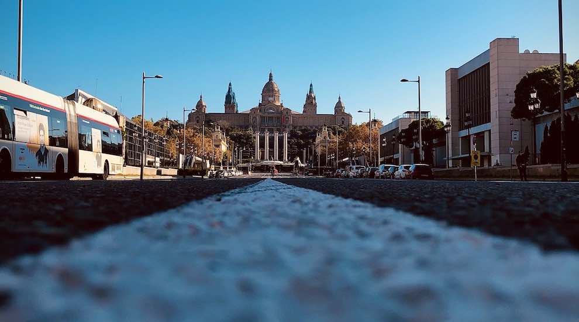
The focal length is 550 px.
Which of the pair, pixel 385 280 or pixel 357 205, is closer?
pixel 385 280

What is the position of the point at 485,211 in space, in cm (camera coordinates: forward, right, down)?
(243, 87, 23)

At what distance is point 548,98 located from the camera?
45.9 meters

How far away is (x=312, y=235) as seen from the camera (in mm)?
1419

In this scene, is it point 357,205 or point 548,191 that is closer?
point 357,205

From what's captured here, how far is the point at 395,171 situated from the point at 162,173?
31.5 meters

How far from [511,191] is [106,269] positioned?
6096 mm

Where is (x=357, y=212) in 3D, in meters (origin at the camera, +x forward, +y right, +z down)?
(2.55, 0.32, 0.24)

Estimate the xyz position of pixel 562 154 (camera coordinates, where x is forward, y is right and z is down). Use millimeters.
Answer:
(26531, 13308, -299)

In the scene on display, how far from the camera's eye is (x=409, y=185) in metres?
8.92

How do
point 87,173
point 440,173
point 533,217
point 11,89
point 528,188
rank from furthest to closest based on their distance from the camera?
1. point 440,173
2. point 87,173
3. point 11,89
4. point 528,188
5. point 533,217

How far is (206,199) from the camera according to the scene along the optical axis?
3.98 metres

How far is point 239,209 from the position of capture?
2.76m

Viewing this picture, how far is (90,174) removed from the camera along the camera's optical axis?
90.0ft

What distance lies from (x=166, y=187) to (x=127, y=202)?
445 cm

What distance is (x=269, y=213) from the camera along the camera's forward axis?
233 centimetres

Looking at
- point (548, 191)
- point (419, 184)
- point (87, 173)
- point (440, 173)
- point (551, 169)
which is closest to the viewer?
point (548, 191)

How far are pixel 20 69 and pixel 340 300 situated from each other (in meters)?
30.5

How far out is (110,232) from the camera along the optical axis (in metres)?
1.48

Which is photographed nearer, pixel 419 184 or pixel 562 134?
pixel 419 184

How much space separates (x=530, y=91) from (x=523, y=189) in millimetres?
43317

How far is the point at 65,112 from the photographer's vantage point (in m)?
23.5

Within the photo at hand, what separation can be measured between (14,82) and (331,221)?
2087 centimetres
